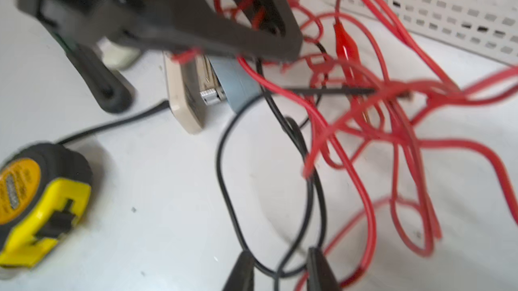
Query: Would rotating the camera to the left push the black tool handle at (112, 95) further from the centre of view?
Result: no
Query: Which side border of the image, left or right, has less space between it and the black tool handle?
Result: left
